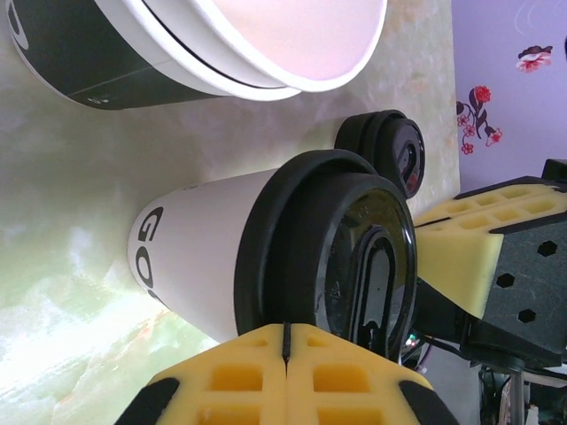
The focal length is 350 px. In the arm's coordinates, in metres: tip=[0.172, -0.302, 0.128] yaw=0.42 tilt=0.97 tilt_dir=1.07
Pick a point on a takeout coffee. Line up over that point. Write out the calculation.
Takeout coffee: at (196, 257)
Spot straight below the gripper: (275, 317)
Offset right in the image ≈ -0.004 m
Offset up in the image ≈ 0.015 m
Image right, in the arm's axes = (cos(yaw), sin(yaw)) = (cos(0.42), sin(0.42)) = (0.913, 0.408)
Image up, in the arm's axes = (-sin(yaw), cos(yaw)) = (-0.408, 0.913)
Move = offset right * image right + offset up * image up = -0.004 * (0.913, 0.408) + 0.015 * (-0.408, 0.913) = (-0.010, 0.012) m
Goal = tip + move = (0.172, -0.302) + (-0.010, 0.012) = (0.162, -0.290) m
Distance to move = sqrt((-0.010)^2 + 0.012^2) = 0.016 m
Lined up already (within 0.02 m)? 0.016 < 0.02, so yes
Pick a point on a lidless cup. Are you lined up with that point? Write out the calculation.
Lidless cup: at (98, 62)
Spot straight below the gripper: (275, 317)
Offset right in the image ≈ -0.033 m
Offset up in the image ≈ 0.073 m
Image right, in the arm's axes = (cos(yaw), sin(yaw)) = (cos(0.42), sin(0.42)) = (0.913, 0.408)
Image up, in the arm's axes = (-sin(yaw), cos(yaw)) = (-0.408, 0.913)
Move = offset right * image right + offset up * image up = -0.033 * (0.913, 0.408) + 0.073 * (-0.408, 0.913) = (-0.060, 0.053) m
Goal = tip + move = (0.172, -0.302) + (-0.060, 0.053) = (0.112, -0.249) m
Distance to move = sqrt((-0.060)^2 + 0.053^2) = 0.080 m
Lined up (within 0.02 m)? 0.080 >= 0.02, so no
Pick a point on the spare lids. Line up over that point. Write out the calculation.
Spare lids: at (390, 150)
Spot straight below the gripper: (275, 317)
Offset right in the image ≈ 0.196 m
Offset up in the image ≈ 0.083 m
Image right, in the arm's axes = (cos(yaw), sin(yaw)) = (cos(0.42), sin(0.42)) = (0.913, 0.408)
Image up, in the arm's axes = (-sin(yaw), cos(yaw)) = (-0.408, 0.913)
Move = offset right * image right + offset up * image up = 0.196 * (0.913, 0.408) + 0.083 * (-0.408, 0.913) = (0.145, 0.156) m
Goal = tip + move = (0.172, -0.302) + (0.145, 0.156) = (0.317, -0.146) m
Distance to move = sqrt(0.145^2 + 0.156^2) = 0.213 m
Lined up already (within 0.02 m)? 0.213 >= 0.02, so no
